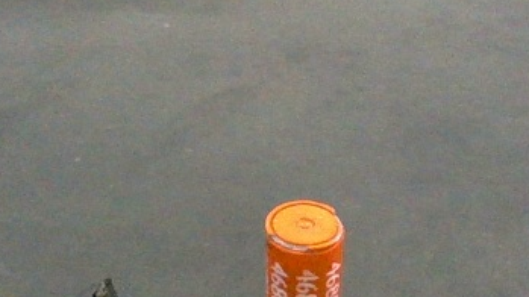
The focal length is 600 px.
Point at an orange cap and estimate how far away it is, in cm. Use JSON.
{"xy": [302, 275], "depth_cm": 33.6}
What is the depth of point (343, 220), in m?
0.486
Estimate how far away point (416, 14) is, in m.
1.004
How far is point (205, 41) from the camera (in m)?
0.866
